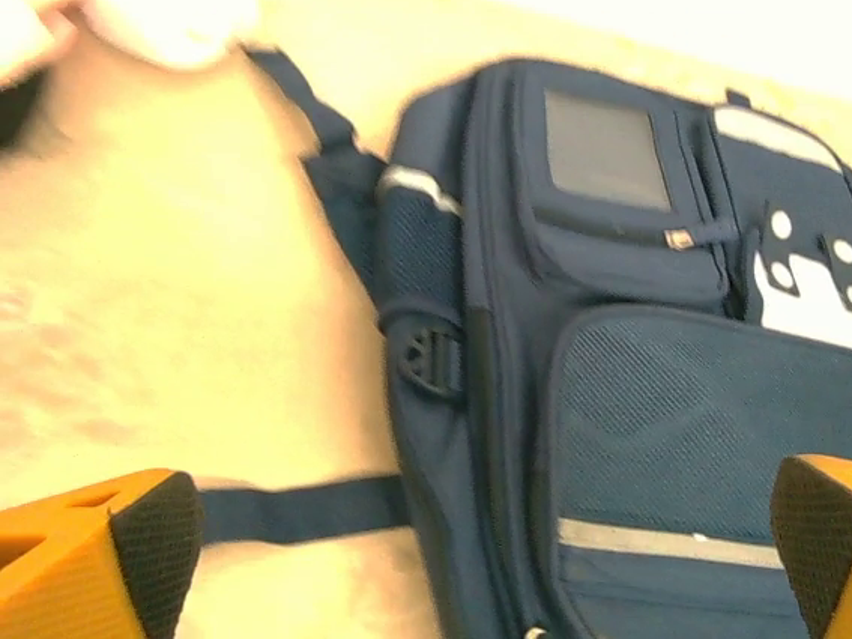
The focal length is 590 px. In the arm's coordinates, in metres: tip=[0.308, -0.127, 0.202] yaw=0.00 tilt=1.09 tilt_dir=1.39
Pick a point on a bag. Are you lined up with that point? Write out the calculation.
Bag: pixel (661, 370)
Where the gripper would land if lowered straight down: (327, 602)
Offset right in the image ≈ 0.128 m
Offset up in the image ≈ 0.092 m
Image right, in the arm's axes = (cos(yaw), sin(yaw)) = (cos(0.00), sin(0.00)) = (1.000, 0.000)
Image up, in the arm's axes = (-sin(yaw), cos(yaw)) = (0.000, 1.000)
Move = offset right × image right + offset up × image up = 0.128 × (1.000, 0.000) + 0.092 × (0.000, 1.000) = (0.128, 0.092) m
New position = tip + move = (0.308, -0.127) + (0.128, 0.092) = (0.436, -0.035) m
Distance to move = √(0.128² + 0.092²) = 0.158 m
Lined up (within 0.02 m)? 0.158 ≥ 0.02, so no
